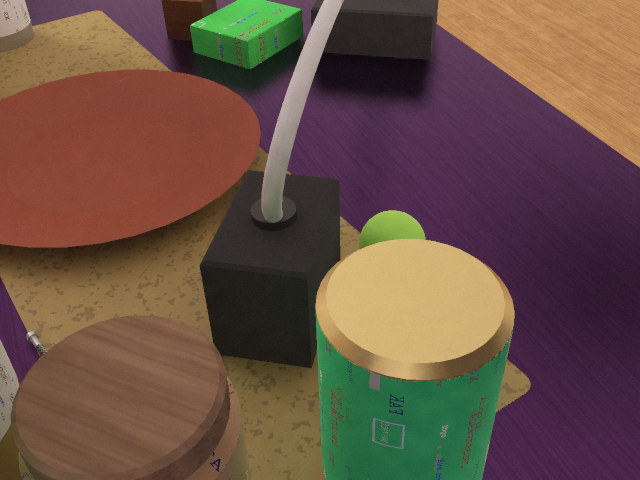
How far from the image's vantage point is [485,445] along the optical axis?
0.965 feet

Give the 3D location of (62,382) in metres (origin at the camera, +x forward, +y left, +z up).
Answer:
(0.222, 0.079, -0.044)

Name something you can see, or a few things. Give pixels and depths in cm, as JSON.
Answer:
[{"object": "plate", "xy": [117, 154], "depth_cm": 54.6}, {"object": "can", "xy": [410, 362], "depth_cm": 24.4}]

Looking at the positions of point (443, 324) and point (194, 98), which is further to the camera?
point (194, 98)

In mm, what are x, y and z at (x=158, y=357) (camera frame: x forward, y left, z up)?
(229, 51, -37)

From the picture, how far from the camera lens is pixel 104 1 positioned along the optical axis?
31.37 inches

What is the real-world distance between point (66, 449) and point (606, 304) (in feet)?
1.048

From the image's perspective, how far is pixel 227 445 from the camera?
0.224 meters

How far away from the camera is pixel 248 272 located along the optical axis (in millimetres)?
347

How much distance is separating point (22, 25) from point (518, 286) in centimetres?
54.5

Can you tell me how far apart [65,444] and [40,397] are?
21 millimetres

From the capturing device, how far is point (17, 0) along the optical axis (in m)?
0.691

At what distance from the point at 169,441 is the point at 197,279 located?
0.794ft

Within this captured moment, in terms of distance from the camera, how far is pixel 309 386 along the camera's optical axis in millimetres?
376

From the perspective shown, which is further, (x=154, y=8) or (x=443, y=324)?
(x=154, y=8)

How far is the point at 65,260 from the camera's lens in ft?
1.506

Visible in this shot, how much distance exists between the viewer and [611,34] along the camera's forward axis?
98.91 inches

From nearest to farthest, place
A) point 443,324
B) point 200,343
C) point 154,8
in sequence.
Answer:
point 200,343
point 443,324
point 154,8
